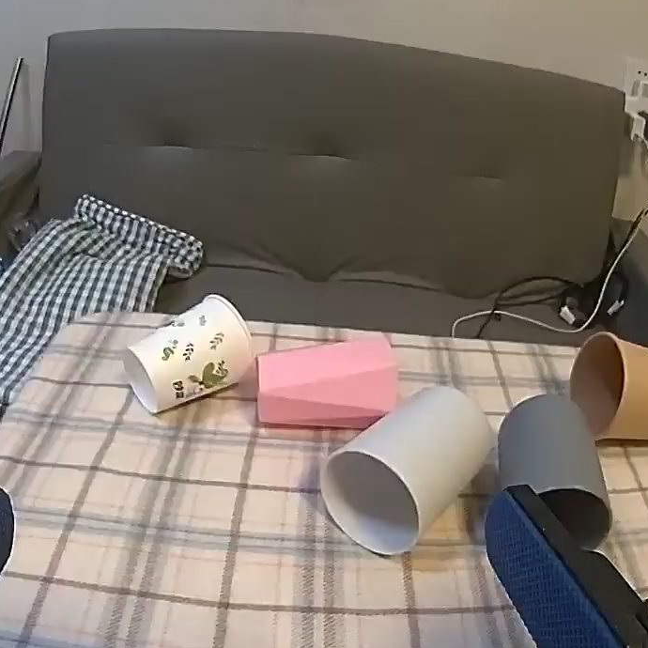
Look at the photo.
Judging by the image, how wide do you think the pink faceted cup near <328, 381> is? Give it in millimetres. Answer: Around 61 millimetres
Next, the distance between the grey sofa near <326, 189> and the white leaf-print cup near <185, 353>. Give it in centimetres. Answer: Around 71.8 centimetres
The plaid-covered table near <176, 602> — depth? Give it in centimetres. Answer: Around 28.8 centimetres
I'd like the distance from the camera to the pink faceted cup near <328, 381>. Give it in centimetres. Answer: Around 39.5 centimetres
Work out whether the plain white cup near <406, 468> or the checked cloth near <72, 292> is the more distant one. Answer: The checked cloth
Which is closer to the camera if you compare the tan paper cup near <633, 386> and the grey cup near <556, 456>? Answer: The grey cup
